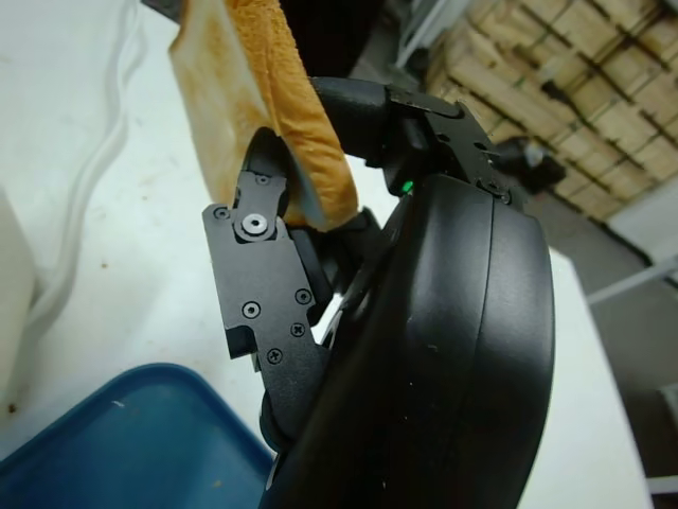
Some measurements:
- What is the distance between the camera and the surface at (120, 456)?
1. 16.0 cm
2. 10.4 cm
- 1. 16.0 cm
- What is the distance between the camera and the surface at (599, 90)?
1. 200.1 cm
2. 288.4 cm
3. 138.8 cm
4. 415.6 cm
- 2. 288.4 cm
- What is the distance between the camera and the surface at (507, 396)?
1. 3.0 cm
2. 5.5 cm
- 2. 5.5 cm
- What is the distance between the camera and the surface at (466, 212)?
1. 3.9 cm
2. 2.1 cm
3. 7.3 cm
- 3. 7.3 cm
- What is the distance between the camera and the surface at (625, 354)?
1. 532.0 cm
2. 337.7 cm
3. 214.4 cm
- 3. 214.4 cm
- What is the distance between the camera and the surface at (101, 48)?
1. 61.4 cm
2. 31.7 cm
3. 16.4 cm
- 2. 31.7 cm
